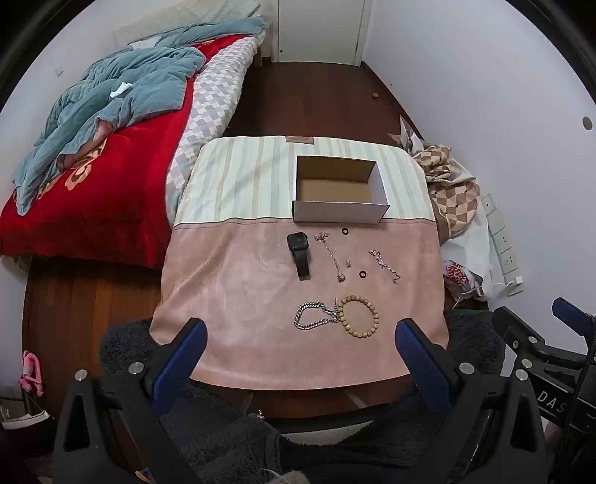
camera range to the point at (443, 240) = 80 centimetres
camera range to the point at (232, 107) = 67 centimetres
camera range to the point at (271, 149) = 53 centimetres
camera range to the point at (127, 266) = 83 centimetres
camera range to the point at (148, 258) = 58 centimetres
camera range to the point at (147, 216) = 46 centimetres
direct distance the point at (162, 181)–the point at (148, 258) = 28 centimetres
